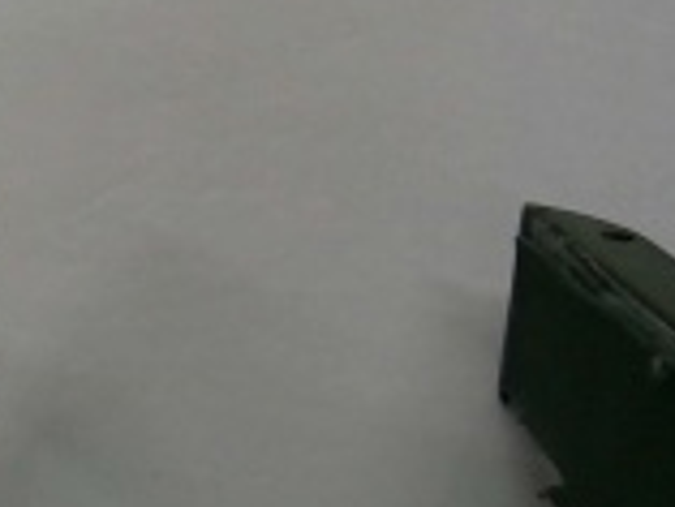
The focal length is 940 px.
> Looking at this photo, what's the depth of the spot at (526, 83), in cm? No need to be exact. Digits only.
13
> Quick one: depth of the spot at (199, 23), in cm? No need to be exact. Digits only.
14
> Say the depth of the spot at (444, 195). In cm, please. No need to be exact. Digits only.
13
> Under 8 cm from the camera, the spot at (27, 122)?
nope
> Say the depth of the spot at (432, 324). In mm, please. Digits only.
120
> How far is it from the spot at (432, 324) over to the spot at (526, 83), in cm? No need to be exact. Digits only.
4
